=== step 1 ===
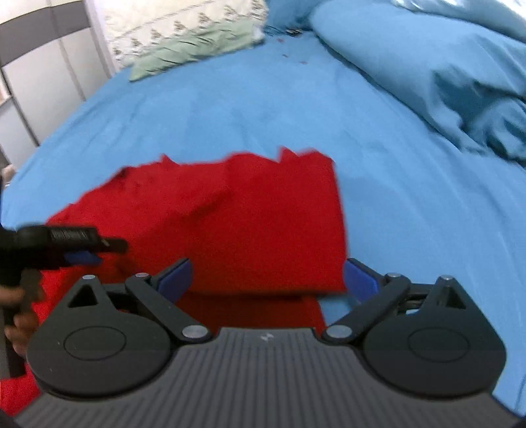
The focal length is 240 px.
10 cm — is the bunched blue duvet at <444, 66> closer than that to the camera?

No.

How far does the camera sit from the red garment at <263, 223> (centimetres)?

22.2

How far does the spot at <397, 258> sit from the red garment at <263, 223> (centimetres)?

12.4

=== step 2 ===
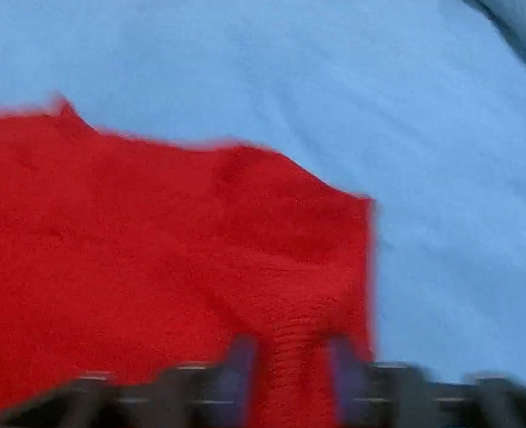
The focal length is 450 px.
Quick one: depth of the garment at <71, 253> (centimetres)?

19.3

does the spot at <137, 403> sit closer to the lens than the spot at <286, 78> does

Yes.

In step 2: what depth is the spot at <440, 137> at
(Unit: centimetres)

27.8

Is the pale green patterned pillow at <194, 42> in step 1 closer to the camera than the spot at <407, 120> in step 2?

No.

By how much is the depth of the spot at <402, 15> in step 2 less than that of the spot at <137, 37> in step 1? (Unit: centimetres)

61.1

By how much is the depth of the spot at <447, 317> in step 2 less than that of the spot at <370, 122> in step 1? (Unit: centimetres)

12.9

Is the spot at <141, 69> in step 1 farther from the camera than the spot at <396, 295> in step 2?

Yes.

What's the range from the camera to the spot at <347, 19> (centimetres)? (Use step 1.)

46.0

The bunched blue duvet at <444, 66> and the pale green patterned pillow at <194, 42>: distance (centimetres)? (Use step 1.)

99.1

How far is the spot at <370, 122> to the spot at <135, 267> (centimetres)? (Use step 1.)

35.2

